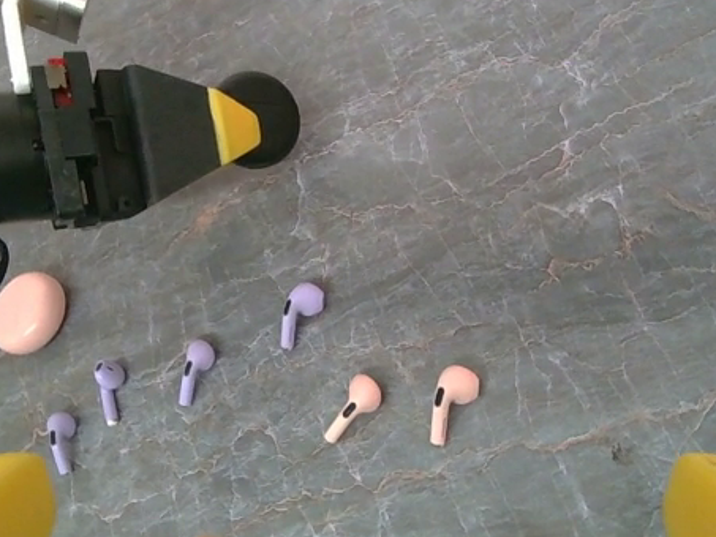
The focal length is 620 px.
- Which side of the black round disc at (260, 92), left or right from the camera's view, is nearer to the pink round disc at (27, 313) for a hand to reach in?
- Left
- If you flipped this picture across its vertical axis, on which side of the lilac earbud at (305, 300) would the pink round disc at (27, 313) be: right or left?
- Right
